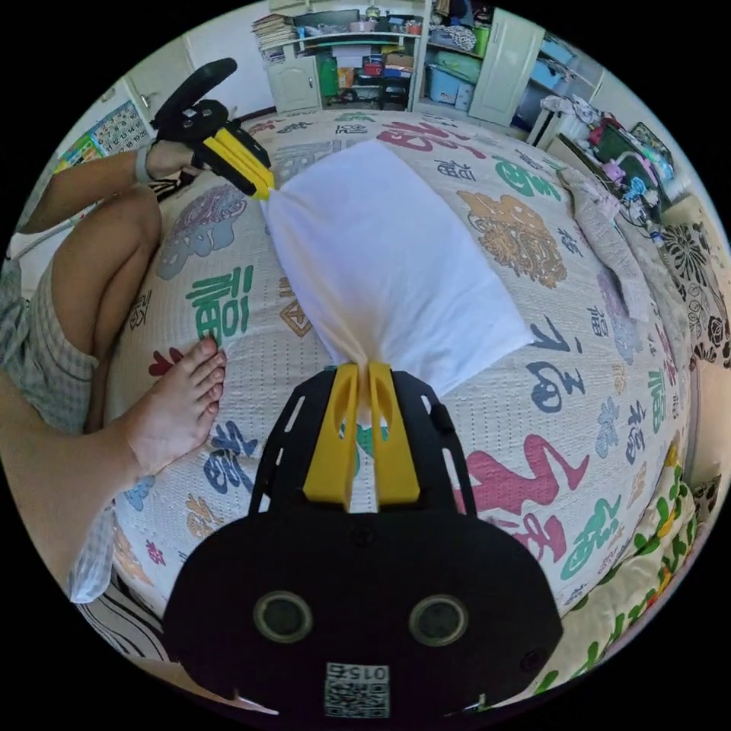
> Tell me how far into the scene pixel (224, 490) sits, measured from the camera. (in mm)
180
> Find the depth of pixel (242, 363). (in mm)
201
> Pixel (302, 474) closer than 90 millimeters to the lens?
Yes.
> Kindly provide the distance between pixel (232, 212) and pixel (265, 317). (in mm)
201
